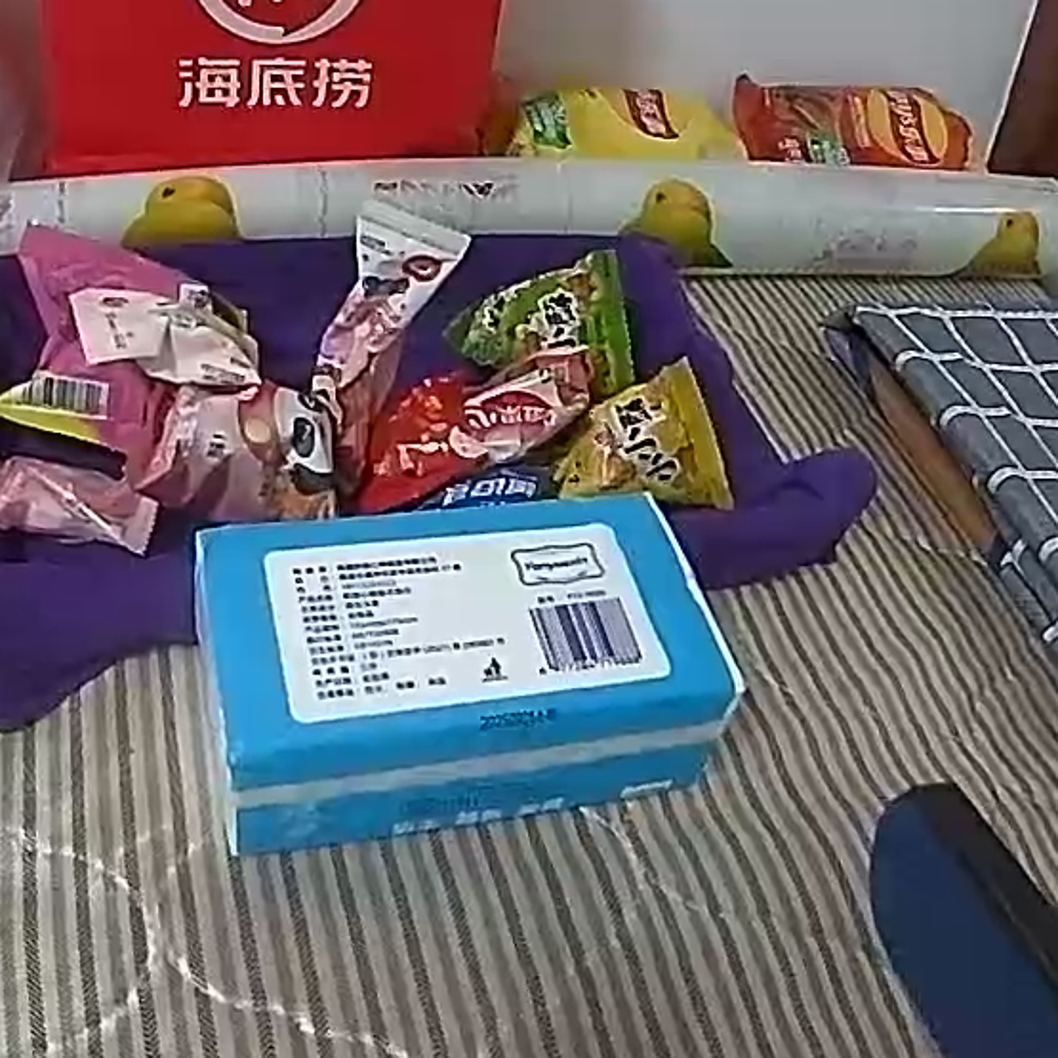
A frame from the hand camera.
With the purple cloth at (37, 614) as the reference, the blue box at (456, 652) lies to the right in the picture.
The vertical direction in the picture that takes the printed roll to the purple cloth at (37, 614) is down.
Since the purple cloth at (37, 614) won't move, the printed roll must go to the left in the image to meet it.
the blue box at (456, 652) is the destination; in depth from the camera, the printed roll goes closer
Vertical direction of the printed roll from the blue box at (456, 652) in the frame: up
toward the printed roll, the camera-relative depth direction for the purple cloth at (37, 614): farther
